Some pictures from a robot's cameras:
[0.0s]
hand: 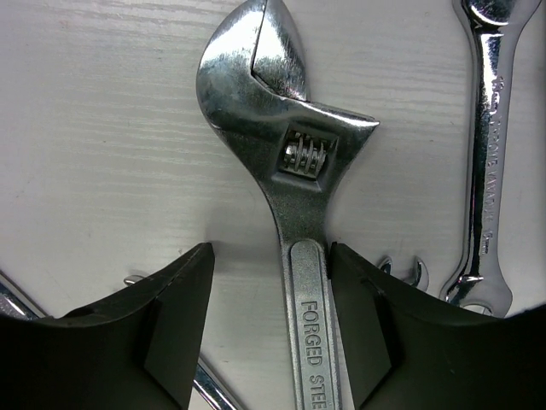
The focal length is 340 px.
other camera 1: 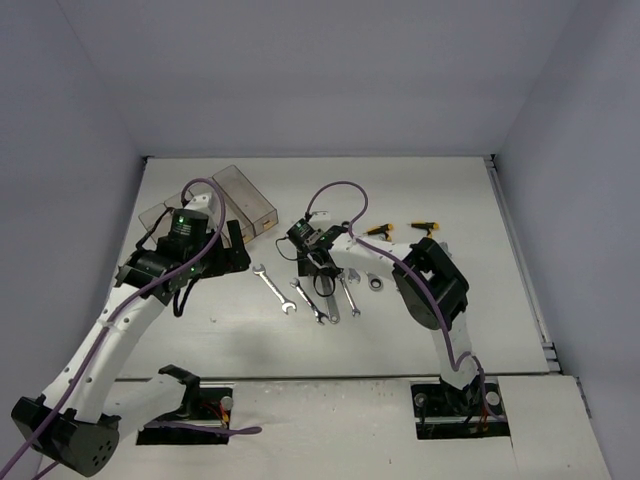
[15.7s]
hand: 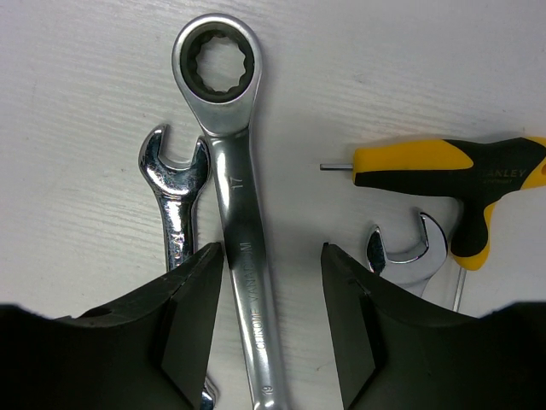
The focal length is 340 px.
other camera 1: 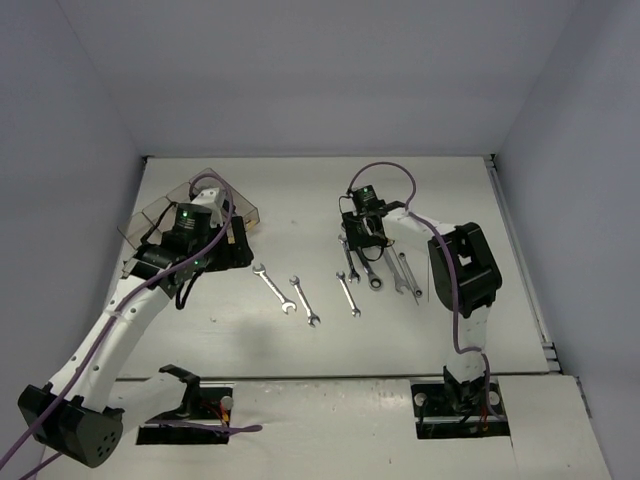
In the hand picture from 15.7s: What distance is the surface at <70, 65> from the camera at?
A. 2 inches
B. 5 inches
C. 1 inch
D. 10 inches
B
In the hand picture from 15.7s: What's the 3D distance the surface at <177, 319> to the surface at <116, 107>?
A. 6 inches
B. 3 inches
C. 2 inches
B
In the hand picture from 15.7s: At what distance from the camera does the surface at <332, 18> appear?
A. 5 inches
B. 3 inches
A
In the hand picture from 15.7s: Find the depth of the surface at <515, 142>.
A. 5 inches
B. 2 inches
A
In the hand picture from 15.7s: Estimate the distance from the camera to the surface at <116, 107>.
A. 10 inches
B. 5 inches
B
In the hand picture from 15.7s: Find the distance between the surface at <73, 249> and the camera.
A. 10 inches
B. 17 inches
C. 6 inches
C
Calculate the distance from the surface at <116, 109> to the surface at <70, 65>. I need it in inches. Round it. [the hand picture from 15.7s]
1 inch.
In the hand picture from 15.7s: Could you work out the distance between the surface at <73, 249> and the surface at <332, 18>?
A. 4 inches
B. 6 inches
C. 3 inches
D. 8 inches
B
